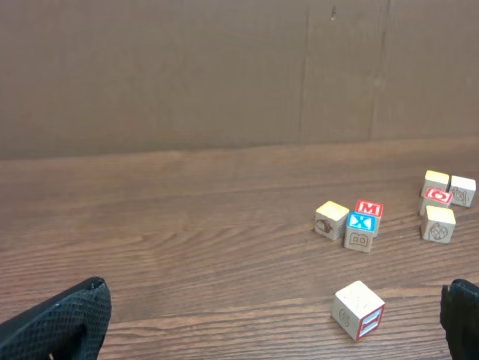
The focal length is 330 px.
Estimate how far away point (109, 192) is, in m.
0.474
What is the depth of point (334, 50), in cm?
57.2
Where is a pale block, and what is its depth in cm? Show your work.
Location: (357, 305)
Opposite edges: (340, 290), (375, 328)
Size in the image = √((375 - 340)² + (328 - 290)²) = 52 px
Physical size ≈ 4.4 cm
Distance from the camera = focal length × physical size / size in the image = 330 × 4.4 / 52 = 27.9 cm
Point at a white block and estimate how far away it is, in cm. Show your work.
Location: (462, 184)
Opposite edges: (459, 204), (464, 178)
Size in the image = √((464 - 459)² + (204 - 178)²) = 26 px
Physical size ≈ 3.8 cm
Distance from the camera = focal length × physical size / size in the image = 330 × 3.8 / 26 = 48.2 cm
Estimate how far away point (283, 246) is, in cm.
37.5
